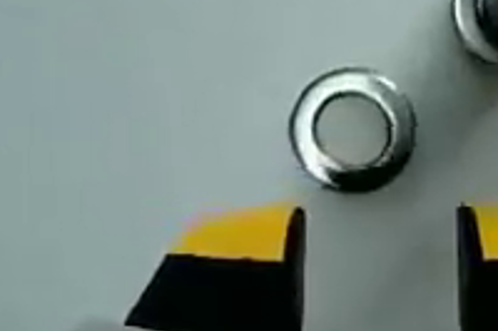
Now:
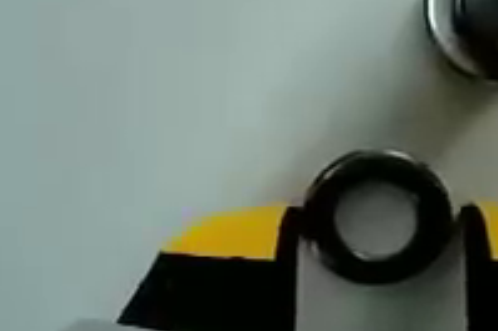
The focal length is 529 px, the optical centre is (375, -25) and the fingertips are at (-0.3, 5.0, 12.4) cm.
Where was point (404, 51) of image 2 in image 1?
[431, 45]
